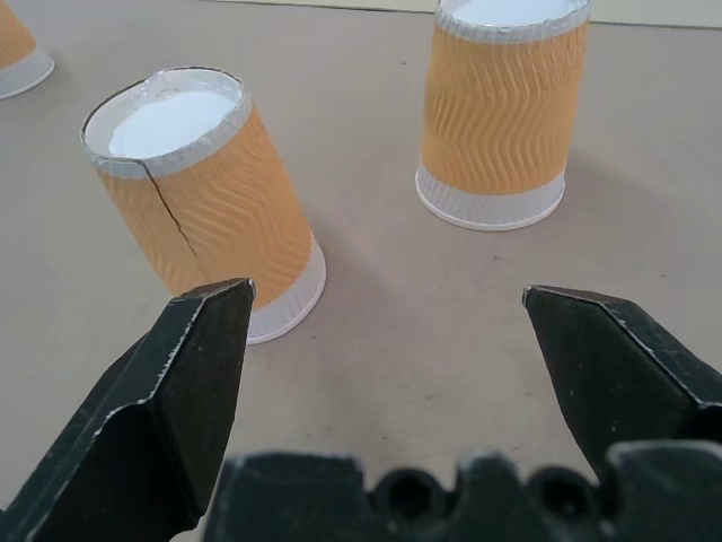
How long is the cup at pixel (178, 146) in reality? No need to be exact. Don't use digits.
eleven centimetres
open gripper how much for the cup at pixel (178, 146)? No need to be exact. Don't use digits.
six centimetres
